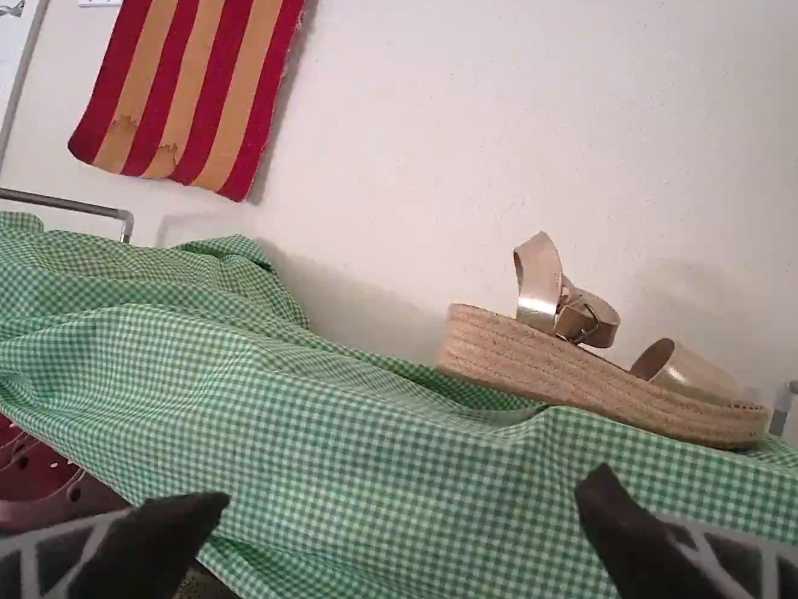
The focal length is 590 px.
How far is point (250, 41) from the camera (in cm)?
79.8
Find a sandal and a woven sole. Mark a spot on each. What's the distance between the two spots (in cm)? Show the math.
Sandal: at (675, 394), depth: about 39.8 cm
Woven sole: at (488, 348), depth: about 42.6 cm
Difference in the image plane: about 13.2 cm
Depth difference = 42.6 - 39.8 = 2.8 cm
Straight-line distance = sqrt(difference in the image plane^2 + depth difference^2) = sqrt(13.2^2 + 2.8^2) = 13.5 cm
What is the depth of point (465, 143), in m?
0.695
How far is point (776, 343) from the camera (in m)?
0.577
